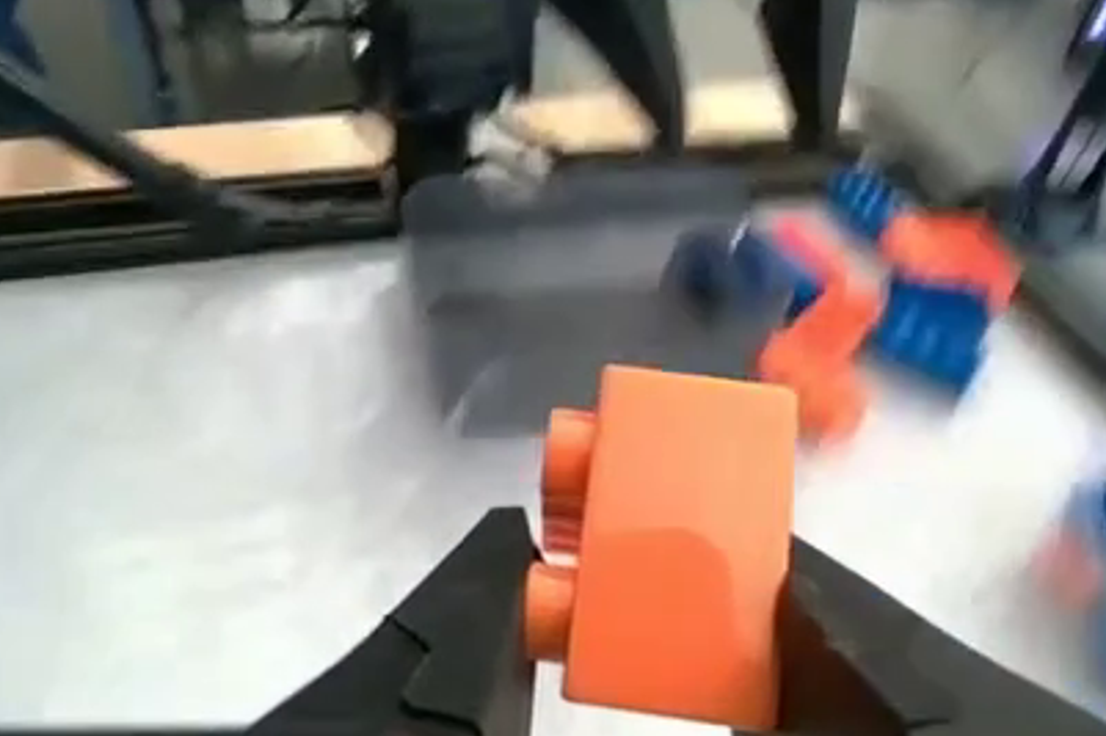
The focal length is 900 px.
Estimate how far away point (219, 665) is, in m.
0.387
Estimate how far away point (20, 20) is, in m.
2.287
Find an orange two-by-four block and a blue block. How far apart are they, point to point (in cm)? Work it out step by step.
Orange two-by-four block: at (668, 464), depth ≈ 8.9 cm
Blue block: at (930, 326), depth ≈ 53.8 cm
Gap in the image plane ≈ 23.7 cm
Depth gap = 53.8 − 8.9 = 44.9 cm
Total distance = √(gap in the image plane² + depth gap²) = √(23.7² + 44.9²) = 50.8 cm
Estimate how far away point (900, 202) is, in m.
0.658
